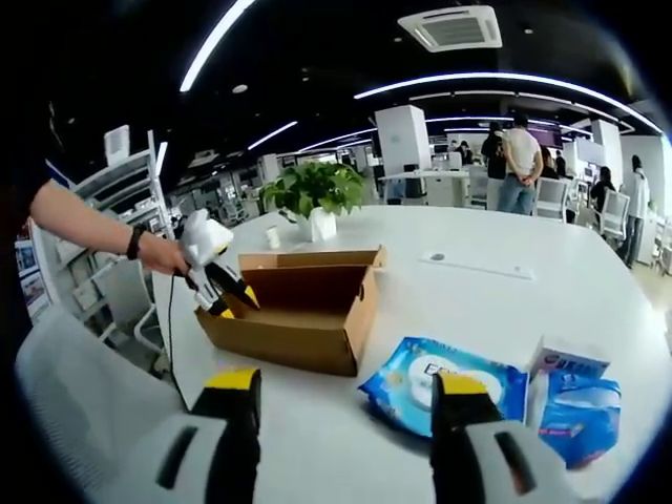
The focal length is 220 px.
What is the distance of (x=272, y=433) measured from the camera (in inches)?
7.95

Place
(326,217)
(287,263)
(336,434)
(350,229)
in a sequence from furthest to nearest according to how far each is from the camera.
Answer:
(350,229) → (326,217) → (287,263) → (336,434)

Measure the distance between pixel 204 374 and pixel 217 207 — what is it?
5886 mm

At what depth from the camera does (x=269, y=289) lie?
0.447m

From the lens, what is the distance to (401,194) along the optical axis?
3955 millimetres

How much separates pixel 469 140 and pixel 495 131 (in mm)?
3726

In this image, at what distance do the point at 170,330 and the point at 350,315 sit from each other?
0.504m

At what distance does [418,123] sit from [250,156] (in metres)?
4.551

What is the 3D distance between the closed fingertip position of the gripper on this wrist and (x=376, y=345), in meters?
0.198

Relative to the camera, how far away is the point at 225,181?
4902 millimetres

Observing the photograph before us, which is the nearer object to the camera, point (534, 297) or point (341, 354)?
point (341, 354)

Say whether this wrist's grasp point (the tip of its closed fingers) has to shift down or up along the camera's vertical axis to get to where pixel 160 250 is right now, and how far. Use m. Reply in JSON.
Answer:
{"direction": "up", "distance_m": 0.088}

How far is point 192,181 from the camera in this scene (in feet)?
14.443

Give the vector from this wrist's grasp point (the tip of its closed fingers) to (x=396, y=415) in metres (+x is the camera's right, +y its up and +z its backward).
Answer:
(0.037, -0.083, -0.047)

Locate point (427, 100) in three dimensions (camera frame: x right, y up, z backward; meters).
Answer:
(2.032, 4.213, -3.997)

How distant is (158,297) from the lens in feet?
2.132

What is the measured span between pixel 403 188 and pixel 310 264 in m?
3.879

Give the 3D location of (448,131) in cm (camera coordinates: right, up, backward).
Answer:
(297.0, 399.6, -495.7)

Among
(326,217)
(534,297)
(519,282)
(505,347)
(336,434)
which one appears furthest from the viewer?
(326,217)

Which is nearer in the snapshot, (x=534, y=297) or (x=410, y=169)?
(x=534, y=297)

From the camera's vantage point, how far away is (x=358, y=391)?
248 millimetres

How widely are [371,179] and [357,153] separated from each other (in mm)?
837

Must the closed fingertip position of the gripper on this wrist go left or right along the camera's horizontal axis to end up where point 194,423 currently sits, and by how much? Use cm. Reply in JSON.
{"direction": "left", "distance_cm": 6.5}

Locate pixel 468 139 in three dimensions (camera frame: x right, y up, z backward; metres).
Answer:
(3.371, 3.599, -4.591)

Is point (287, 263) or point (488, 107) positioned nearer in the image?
point (287, 263)

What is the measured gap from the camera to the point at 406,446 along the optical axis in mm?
167

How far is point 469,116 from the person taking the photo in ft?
13.753
